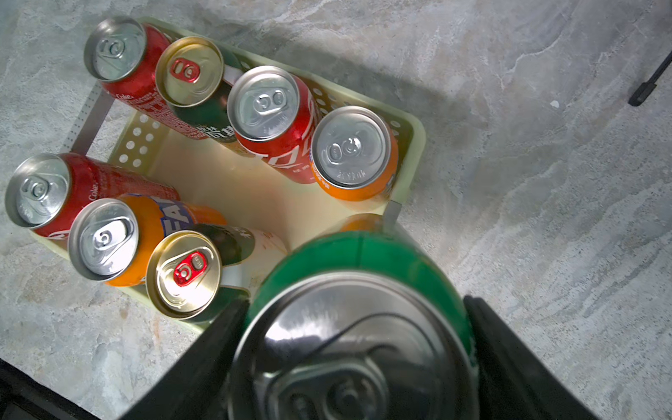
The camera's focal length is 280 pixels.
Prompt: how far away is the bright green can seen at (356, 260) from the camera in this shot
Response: 72 mm

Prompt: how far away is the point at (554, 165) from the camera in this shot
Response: 287 mm

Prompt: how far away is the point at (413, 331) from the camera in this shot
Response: 67 mm

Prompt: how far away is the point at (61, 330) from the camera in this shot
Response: 331 mm

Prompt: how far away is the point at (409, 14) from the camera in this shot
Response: 345 mm

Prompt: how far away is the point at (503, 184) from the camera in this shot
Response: 291 mm

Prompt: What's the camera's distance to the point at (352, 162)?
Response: 199 mm

